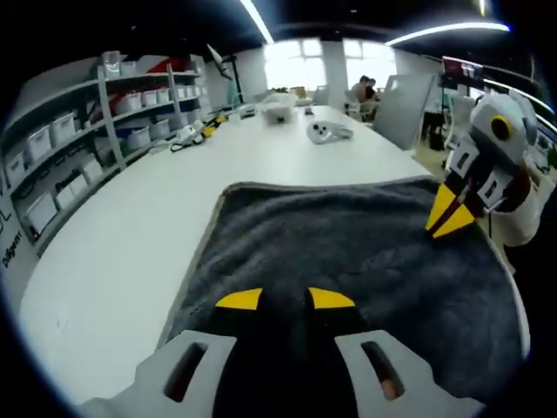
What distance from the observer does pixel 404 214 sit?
0.566 ft

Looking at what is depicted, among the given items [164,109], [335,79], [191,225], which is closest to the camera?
[191,225]

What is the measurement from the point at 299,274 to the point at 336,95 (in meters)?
5.70

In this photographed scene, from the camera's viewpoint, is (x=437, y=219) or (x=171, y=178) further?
(x=171, y=178)

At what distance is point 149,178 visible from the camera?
0.44 m

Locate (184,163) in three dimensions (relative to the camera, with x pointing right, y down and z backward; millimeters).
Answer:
(-292, -135, -487)

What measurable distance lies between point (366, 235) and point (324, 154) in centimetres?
24.4

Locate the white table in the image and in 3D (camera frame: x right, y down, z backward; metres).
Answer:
(130, 253), at (-0.209, 0.063, -0.187)

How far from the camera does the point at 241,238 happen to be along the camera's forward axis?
7.18 inches

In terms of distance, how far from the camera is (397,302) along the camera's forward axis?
0.10 metres

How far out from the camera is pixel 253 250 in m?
0.17

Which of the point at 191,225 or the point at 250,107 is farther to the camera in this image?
the point at 250,107

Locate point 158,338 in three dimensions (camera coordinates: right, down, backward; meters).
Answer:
(-0.102, 0.108, -0.099)

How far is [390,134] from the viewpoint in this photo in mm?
682

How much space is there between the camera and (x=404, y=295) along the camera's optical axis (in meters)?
0.11

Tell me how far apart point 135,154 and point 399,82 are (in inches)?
107.65

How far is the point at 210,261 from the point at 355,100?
15.217ft

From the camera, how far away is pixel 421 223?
0.513 ft
